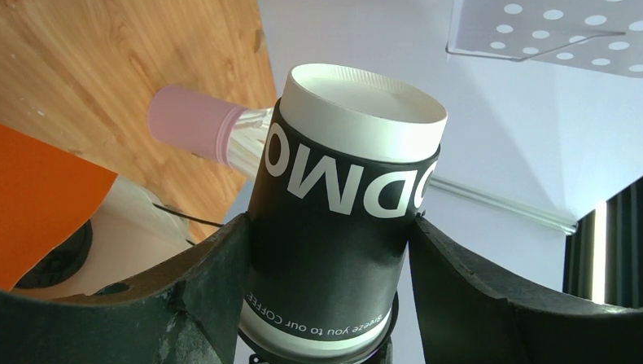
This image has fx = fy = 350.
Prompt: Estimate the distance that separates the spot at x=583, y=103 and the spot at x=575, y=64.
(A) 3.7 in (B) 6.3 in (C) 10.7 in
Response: C

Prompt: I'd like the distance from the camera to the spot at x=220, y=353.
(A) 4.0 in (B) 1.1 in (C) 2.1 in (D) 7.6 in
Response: A

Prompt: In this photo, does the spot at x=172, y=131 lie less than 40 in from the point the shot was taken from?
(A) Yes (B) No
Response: A

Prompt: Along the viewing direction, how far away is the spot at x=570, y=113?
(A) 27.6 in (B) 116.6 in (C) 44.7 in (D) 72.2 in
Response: A

